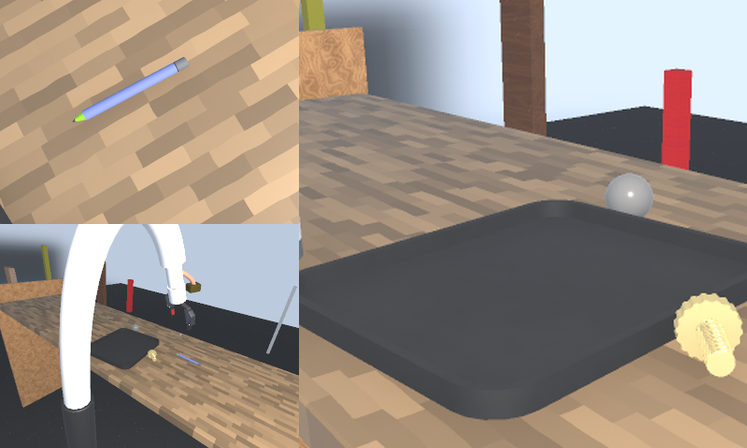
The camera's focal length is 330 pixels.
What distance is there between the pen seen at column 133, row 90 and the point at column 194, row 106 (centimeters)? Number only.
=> 6.1
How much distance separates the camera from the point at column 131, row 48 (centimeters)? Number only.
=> 32.9
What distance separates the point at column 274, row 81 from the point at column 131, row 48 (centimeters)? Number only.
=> 14.0
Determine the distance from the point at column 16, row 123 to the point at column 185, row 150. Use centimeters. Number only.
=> 16.8
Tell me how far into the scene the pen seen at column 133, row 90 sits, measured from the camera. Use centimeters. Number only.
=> 31.1
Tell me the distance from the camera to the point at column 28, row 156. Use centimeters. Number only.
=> 32.0
